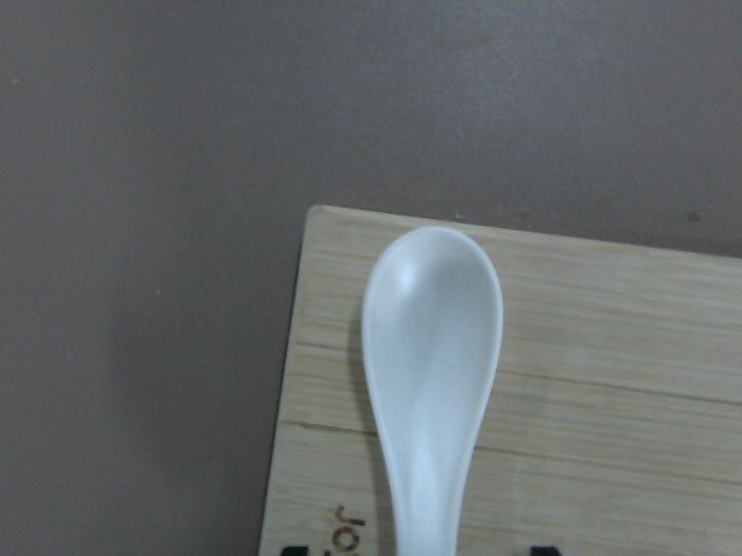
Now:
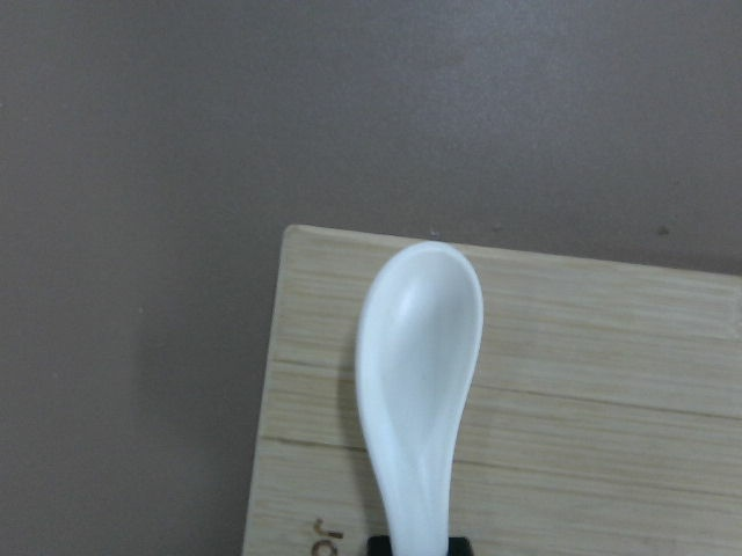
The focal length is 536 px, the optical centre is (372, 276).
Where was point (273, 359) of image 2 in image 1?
[294, 342]
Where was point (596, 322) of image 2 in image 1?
[627, 308]
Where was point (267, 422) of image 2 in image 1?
[288, 405]
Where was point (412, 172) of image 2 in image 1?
[437, 153]
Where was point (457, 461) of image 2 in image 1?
[482, 449]
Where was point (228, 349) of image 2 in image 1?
[248, 332]
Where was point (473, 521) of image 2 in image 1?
[499, 510]
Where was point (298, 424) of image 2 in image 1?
[320, 408]
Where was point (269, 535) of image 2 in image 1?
[290, 521]
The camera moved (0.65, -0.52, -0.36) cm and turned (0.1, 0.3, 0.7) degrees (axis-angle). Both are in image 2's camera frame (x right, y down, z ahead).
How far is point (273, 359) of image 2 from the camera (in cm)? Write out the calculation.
Same point in image 1: (294, 342)
Lens distortion: small
Without the rotation = (294, 342) rotated by (-0.1, -0.3, -0.7) degrees = (292, 344)
Shift in x = 292 - 273 = 19 px
Pixels from centre = 292 - 372 = -80 px
Depth = (focal length * move right - pixels from centre * move ahead) / shift = (536 * 0.65 - (-80) * (-0.36)) / 19 = (348.4 - 28.8) / 19 = 319.6 / 19 = 16.8 cm
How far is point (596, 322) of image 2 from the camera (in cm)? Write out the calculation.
Same point in image 1: (627, 308)
Lens distortion: small
Without the rotation = (627, 308) rotated by (-0.1, -0.3, -0.7) degrees = (624, 306)
Shift in x = 624 - 596 = 28 px
Pixels from centre = 624 - 372 = 252 px
Depth = (focal length * move right - pixels from centre * move ahead) / shift = (536 * 0.65 - 252 * (-0.36)) / 28 = (348.4 - (-90.72)) / 28 = 439.12 / 28 = 15.7 cm
